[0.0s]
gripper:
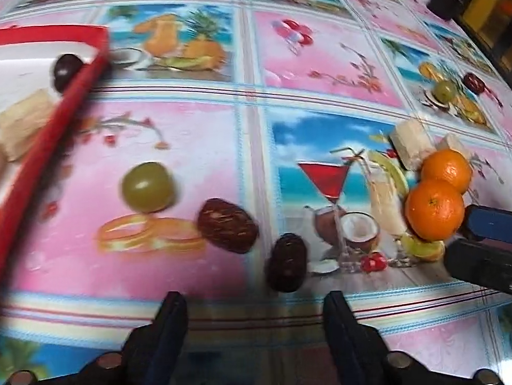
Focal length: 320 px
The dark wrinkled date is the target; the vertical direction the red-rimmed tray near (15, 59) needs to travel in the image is down.
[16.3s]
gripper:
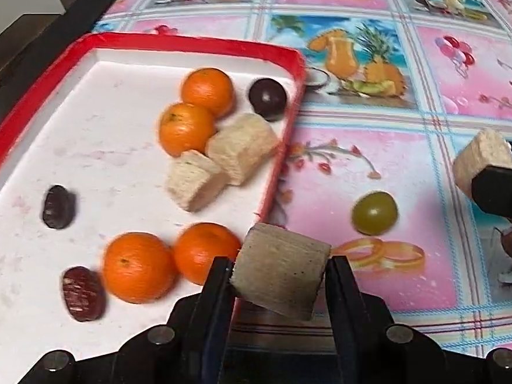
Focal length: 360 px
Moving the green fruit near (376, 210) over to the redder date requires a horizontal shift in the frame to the left.
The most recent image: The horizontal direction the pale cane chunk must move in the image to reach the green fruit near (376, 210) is right.
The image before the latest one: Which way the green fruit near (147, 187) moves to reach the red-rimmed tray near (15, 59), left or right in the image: left.
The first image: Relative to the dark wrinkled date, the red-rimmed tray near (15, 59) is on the left in the image.
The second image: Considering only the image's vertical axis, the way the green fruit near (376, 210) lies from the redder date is up.
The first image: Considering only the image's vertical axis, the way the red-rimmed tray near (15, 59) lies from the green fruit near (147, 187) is up.
